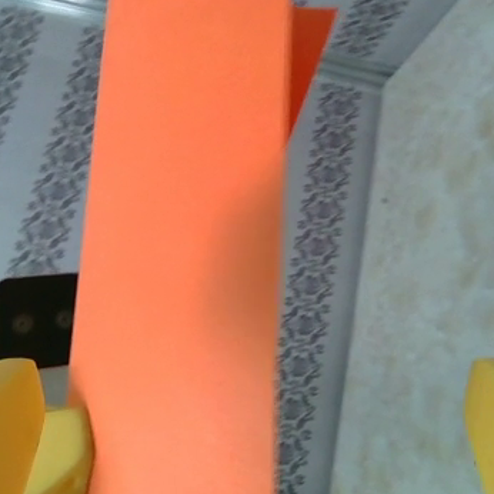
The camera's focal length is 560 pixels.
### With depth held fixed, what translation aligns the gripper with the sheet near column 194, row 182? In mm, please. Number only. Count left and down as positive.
(14, -13)

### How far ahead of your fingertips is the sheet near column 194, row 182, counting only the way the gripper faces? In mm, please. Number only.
49

